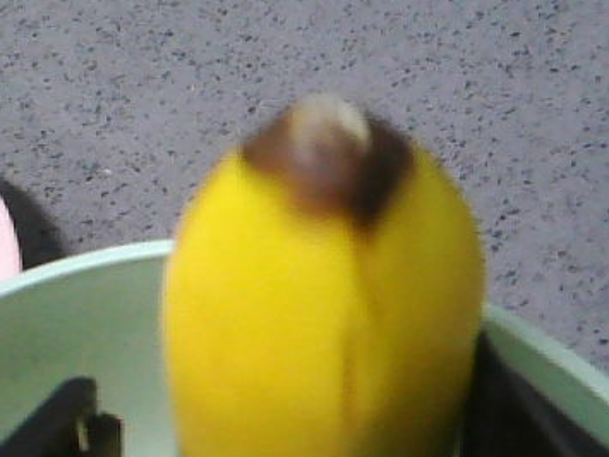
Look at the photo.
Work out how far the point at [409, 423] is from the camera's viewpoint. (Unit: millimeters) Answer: ~97 mm
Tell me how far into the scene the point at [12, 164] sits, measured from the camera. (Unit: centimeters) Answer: ~32.0 cm
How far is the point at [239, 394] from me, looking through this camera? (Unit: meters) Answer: ~0.091 m
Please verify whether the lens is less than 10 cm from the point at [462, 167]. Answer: no
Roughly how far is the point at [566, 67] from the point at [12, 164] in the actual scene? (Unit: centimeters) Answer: ~20.9 cm
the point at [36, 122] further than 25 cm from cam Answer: yes
